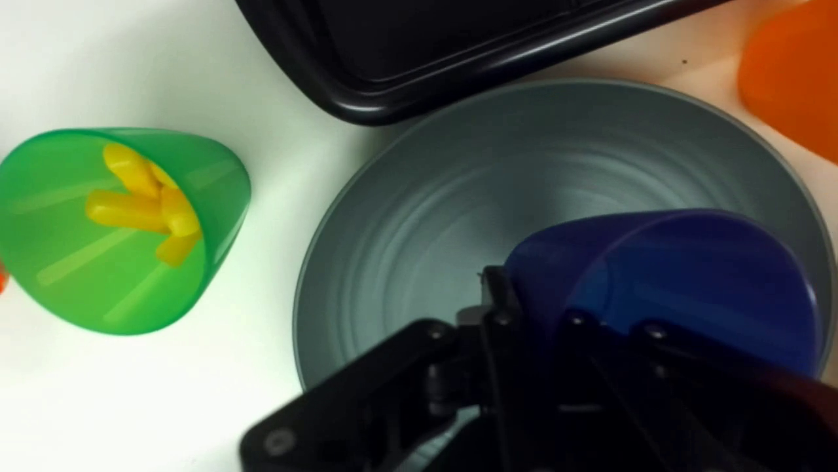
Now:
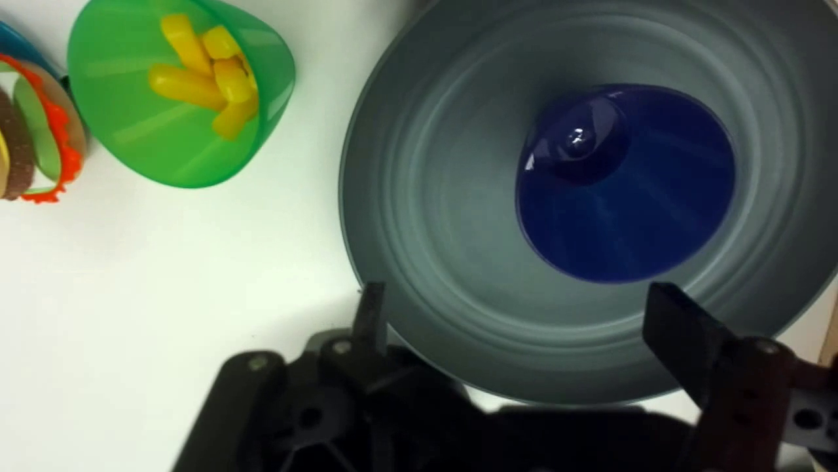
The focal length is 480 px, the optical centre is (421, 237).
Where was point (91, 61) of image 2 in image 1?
[19, 198]
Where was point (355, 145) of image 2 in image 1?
[313, 273]
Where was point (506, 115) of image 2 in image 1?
[469, 237]
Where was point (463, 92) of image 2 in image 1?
[426, 216]
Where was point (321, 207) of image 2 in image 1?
[274, 324]
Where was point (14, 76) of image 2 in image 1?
out of view
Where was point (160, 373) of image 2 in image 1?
out of view
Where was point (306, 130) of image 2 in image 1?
[260, 247]
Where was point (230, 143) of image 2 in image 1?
[175, 271]
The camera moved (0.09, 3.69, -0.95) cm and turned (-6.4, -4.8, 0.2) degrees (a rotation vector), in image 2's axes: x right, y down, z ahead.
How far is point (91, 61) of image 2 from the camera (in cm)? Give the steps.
Match in image 1: (19, 198)
Lens distortion: small
Without the rotation = (19, 198) rotated by (6.4, 4.8, -0.2) degrees = (78, 149)
Disparity in y = 149 - 61 = 88 px
Pixels from centre = 149 - 237 = -88 px
Depth = (focal length × move down - pixels from centre × move ahead) / disparity = (480 × 3.69 - (-88) × (-0.95)) / 88 = (1771.2 - 83.6) / 88 = 1687.6 / 88 = 19.2 cm
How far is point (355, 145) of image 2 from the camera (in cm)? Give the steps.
Match in image 1: (313, 273)
Lens distortion: small
Without the rotation = (313, 273) rotated by (6.4, 4.8, -0.2) degrees = (355, 219)
Disparity in y = 219 - 145 = 74 px
Pixels from centre = 219 - 237 = -18 px
Depth = (focal length × move down - pixels from centre × move ahead) / disparity = (480 × 3.69 - (-18) × (-0.95)) / 74 = (1771.2 - 17.1) / 74 = 1754.1 / 74 = 23.7 cm
